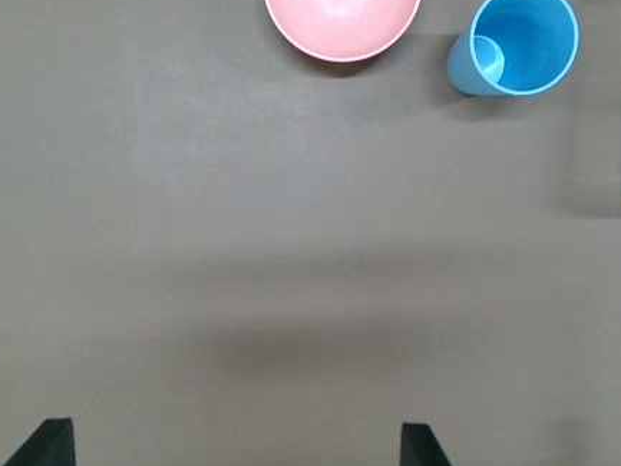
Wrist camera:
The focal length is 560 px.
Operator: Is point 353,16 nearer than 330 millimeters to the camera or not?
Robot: no
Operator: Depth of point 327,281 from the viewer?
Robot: I'd estimate 54.9 centimeters.
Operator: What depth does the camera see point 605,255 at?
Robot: Estimated at 56.3 centimeters.
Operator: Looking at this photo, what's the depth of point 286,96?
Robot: 52.6 centimeters, roughly.
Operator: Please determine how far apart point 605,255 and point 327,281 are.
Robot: Just about 27.7 centimeters.
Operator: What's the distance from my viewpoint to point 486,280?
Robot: Maybe 55.9 centimeters.
